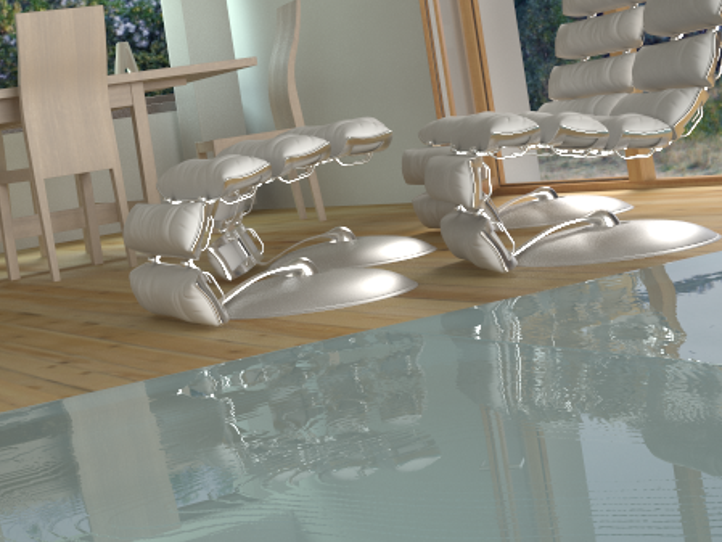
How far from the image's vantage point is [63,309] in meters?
4.25

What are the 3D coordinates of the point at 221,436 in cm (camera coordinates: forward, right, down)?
(215, -21, 25)

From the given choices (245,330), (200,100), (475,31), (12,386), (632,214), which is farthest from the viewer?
(200,100)

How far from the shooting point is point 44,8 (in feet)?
26.7

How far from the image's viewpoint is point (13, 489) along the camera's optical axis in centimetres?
197

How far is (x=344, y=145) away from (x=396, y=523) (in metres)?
1.91

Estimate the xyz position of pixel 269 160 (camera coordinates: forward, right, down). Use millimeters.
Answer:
(3434, -220, -267)

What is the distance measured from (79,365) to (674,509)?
5.88 ft

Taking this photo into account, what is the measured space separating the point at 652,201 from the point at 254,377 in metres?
2.78

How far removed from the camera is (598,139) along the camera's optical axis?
3.55 metres

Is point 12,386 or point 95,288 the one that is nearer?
point 12,386

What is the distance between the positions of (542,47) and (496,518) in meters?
19.0

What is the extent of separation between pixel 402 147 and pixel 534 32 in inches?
538

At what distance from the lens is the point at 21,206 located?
7.67 m

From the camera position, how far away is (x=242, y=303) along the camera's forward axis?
352 centimetres

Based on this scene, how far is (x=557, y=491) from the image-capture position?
64.4 inches

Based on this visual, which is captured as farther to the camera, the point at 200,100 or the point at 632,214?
the point at 200,100

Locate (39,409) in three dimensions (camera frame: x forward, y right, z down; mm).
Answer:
(2583, -584, 253)

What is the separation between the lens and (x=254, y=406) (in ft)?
7.70

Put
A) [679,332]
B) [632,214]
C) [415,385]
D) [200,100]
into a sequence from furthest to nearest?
[200,100]
[632,214]
[679,332]
[415,385]

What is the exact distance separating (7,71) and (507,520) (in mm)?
7002

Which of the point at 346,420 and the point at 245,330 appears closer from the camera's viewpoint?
the point at 346,420

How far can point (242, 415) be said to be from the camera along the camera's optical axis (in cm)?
228
